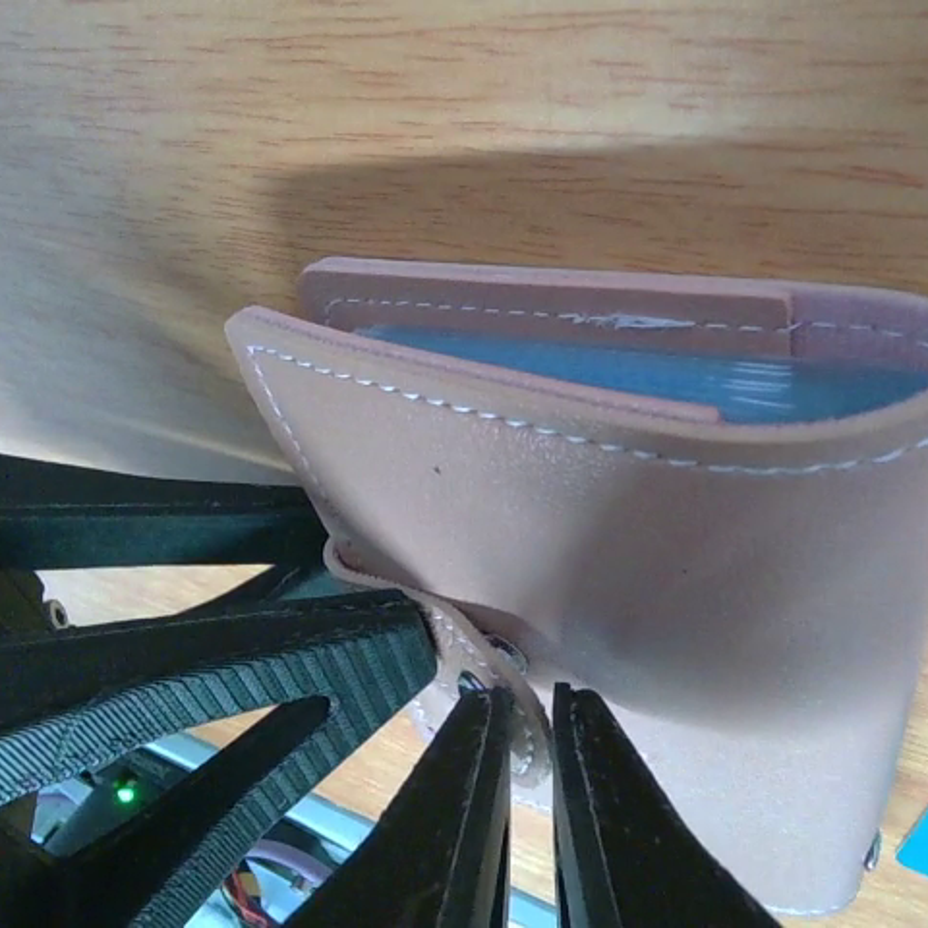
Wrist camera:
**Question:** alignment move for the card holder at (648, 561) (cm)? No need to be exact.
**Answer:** Right: 1 cm / up: 3 cm.

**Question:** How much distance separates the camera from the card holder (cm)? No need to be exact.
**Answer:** 7 cm.

